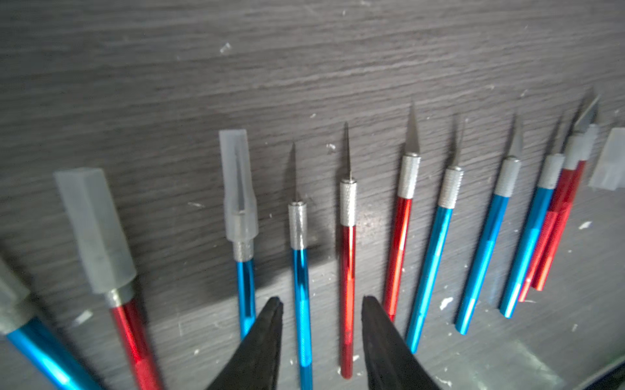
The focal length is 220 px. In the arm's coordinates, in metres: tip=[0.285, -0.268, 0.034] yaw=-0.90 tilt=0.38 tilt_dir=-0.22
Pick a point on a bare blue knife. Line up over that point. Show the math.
Bare blue knife: at (300, 287)
Where the gripper would land: (311, 292)
Gap right in the image ~ -0.005 m
Gap up in the image ~ 0.004 m
Image right, in the arm's axes = (cos(yaw), sin(yaw)) = (cos(-0.90), sin(-0.90)) = (0.622, -0.783)
Image up, in the arm's axes = (-sin(yaw), cos(yaw)) = (0.783, 0.622)
Move = gap right * image right + gap up * image up = -0.005 * (0.622, -0.783) + 0.004 * (0.783, 0.622) = (0.000, 0.006) m
New position = tip + move = (0.285, -0.268) + (0.000, 0.006) = (0.285, -0.262) m
Length of the move = sqrt(0.000**2 + 0.006**2) = 0.006 m
Already lined up (within 0.02 m)? 0.006 < 0.02, so yes
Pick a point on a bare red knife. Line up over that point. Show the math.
Bare red knife: at (347, 287)
Where the gripper would land: (311, 292)
Gap right in the image ~ 0.019 m
Gap up in the image ~ -0.002 m
Image right, in the arm's axes = (cos(yaw), sin(yaw)) = (cos(-0.90), sin(-0.90)) = (0.622, -0.783)
Image up, in the arm's axes = (-sin(yaw), cos(yaw)) = (0.783, 0.622)
Move = gap right * image right + gap up * image up = 0.019 * (0.622, -0.783) + (-0.002) * (0.783, 0.622) = (0.010, -0.016) m
New position = tip + move = (0.285, -0.268) + (0.010, -0.016) = (0.295, -0.284) m
Length of the move = sqrt(0.010**2 + (-0.016)**2) = 0.019 m
Already lined up (within 0.02 m)? 0.019 < 0.02, so yes
